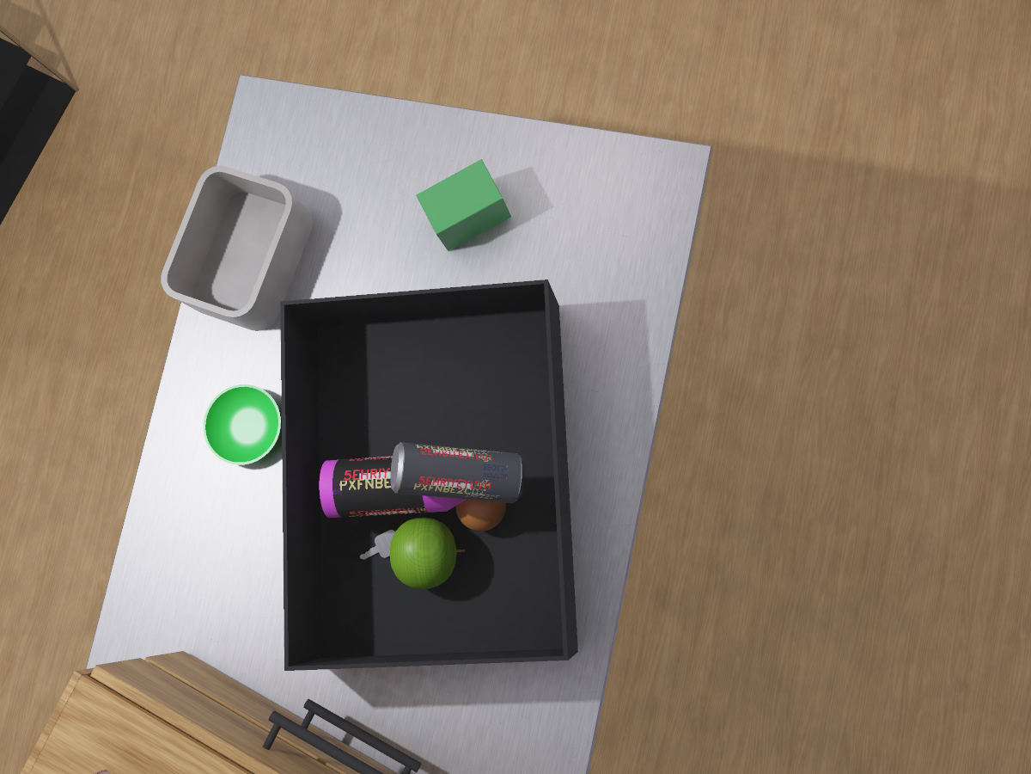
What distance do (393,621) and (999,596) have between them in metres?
1.262

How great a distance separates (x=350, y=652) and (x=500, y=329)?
41.2 centimetres

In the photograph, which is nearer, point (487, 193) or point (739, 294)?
point (487, 193)

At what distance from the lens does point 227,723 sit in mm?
1133

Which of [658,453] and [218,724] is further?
[658,453]

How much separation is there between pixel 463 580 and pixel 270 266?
0.428m

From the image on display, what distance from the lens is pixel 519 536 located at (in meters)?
1.281

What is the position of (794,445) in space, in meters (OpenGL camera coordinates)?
(0.529, -0.112, -2.118)

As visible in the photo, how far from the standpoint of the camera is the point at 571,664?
4.111ft

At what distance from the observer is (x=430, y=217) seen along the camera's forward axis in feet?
4.226

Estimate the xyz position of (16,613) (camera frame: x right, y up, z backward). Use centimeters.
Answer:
(-101.9, -46.2, -228.1)

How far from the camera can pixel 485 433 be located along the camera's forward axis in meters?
1.306

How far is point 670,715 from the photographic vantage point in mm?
2071

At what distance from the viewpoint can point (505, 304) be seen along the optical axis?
4.216 feet

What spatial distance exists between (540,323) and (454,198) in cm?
17.7

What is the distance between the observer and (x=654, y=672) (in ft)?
6.847

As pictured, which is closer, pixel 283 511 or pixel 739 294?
pixel 283 511
